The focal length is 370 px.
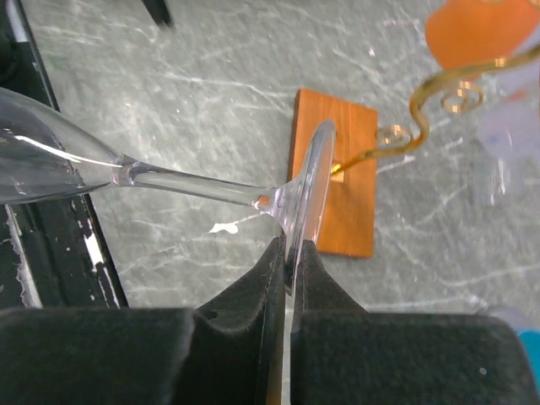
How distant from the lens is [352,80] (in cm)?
53.6

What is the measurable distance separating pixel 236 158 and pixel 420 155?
288 millimetres

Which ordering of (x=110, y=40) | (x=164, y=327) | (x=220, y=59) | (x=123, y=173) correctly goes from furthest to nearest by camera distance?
(x=220, y=59), (x=110, y=40), (x=123, y=173), (x=164, y=327)

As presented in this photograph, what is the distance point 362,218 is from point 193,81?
274 millimetres

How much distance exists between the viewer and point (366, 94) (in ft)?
1.77

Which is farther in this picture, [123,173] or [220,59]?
[220,59]

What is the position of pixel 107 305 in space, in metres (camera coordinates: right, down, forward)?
(-0.162, 0.103, 0.387)

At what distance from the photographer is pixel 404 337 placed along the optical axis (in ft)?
0.10

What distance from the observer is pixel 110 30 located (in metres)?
0.45

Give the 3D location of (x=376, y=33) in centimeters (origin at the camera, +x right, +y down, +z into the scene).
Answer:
(17.2, -27.2, 57.0)

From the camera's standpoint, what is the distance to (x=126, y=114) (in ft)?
1.42

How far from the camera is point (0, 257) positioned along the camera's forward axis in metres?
0.37

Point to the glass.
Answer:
(196, 186)

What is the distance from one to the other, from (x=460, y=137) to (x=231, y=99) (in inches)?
14.99

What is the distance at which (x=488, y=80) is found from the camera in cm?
63.0

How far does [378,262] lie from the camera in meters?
0.49

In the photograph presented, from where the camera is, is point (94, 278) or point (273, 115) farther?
point (273, 115)

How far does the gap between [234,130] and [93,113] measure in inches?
6.17
